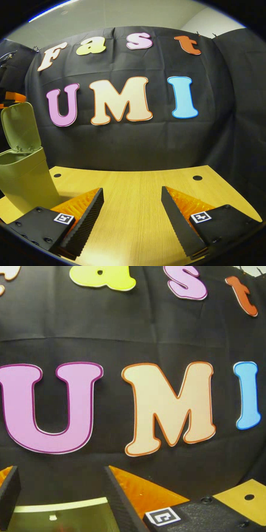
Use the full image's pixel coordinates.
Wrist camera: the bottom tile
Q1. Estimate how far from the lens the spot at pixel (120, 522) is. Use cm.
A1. It's roughly 9.1 cm from the lens.

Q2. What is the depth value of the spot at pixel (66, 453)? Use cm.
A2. About 51.0 cm from the camera.

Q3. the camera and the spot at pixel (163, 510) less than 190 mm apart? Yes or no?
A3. Yes

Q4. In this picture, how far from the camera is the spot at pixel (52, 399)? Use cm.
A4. Close to 47.8 cm.

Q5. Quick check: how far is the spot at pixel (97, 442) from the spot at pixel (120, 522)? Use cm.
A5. About 45.1 cm.

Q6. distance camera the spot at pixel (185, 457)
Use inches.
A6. The camera is 24.1 in from the spot at pixel (185, 457).

